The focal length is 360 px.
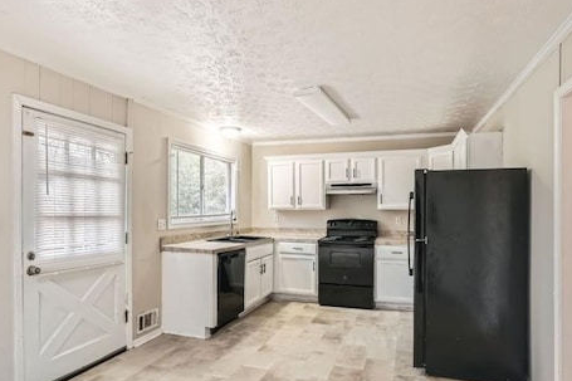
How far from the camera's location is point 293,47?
2455 millimetres

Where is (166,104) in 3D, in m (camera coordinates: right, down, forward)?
(-1.25, -0.89, 3.88)

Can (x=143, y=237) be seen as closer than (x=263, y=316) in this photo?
Yes

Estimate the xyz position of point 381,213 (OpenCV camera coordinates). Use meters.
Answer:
(1.45, 0.35, 5.39)

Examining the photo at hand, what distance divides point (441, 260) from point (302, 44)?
1.95m

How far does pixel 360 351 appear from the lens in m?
3.36

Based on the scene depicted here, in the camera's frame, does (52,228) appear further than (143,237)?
No

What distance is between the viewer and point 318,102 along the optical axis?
3.59 m

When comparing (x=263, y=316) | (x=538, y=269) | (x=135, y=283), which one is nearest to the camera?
(x=538, y=269)

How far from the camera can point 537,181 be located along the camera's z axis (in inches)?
97.8

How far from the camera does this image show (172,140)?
13.7ft

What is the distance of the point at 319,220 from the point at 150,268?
280cm

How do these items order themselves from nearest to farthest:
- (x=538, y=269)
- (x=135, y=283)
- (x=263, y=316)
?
(x=538, y=269)
(x=135, y=283)
(x=263, y=316)

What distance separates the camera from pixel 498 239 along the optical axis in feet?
8.78

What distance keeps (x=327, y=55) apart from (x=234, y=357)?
8.80ft

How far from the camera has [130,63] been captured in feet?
9.05

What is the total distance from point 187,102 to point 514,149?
10.1 feet

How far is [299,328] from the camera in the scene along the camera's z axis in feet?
13.2

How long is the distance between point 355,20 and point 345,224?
3.64 m

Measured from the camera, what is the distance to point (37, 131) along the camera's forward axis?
2700 millimetres

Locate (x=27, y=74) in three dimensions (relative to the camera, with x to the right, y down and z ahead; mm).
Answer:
(-1840, -816, 2665)

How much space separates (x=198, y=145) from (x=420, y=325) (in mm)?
3290

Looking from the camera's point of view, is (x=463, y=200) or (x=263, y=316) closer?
(x=463, y=200)
